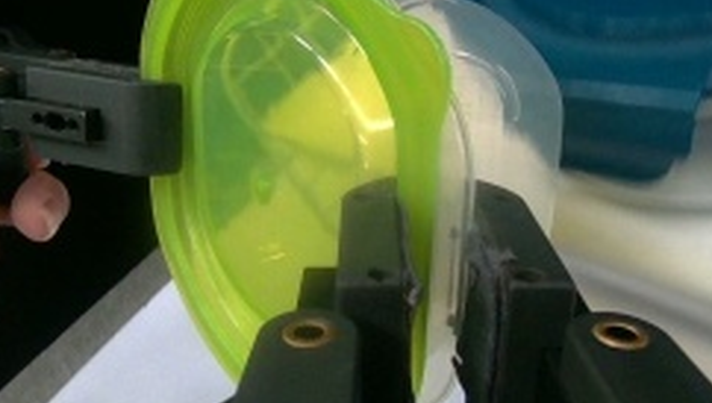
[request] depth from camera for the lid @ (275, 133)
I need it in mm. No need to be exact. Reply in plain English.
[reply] Depth: 146 mm.
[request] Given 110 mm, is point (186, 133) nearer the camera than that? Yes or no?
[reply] No
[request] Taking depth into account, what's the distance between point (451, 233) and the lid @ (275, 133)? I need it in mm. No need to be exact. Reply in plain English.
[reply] It comes to 61 mm.
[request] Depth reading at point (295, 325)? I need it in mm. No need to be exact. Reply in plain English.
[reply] I'd estimate 73 mm.
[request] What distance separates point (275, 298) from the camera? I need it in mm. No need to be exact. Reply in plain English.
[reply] The camera is 164 mm from point (275, 298).
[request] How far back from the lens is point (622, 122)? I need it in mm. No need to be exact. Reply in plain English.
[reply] The camera is 148 mm from point (622, 122).
